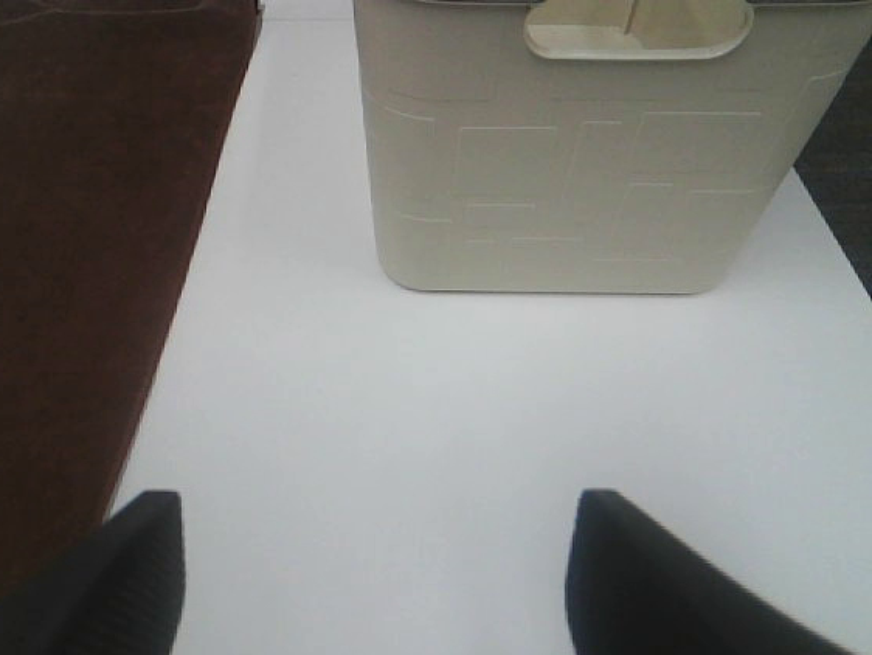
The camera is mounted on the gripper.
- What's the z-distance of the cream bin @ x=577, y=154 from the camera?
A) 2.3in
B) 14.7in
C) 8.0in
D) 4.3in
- B
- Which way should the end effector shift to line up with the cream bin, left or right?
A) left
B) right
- B
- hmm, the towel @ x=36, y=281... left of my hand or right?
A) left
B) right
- A
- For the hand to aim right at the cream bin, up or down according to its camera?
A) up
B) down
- A
